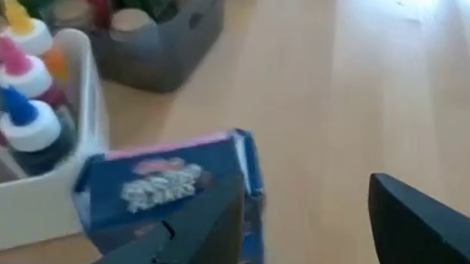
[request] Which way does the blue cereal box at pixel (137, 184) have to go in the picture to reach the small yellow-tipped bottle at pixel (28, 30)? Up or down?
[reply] up
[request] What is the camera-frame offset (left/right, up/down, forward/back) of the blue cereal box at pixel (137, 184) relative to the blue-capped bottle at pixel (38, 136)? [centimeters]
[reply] 7.5 cm right, 1.8 cm down, 5.8 cm back
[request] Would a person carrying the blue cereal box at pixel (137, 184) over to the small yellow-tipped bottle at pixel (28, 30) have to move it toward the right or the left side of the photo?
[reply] left
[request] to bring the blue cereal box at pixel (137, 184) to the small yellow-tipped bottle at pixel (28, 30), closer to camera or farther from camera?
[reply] farther
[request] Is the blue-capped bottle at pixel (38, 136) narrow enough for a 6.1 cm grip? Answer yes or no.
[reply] yes
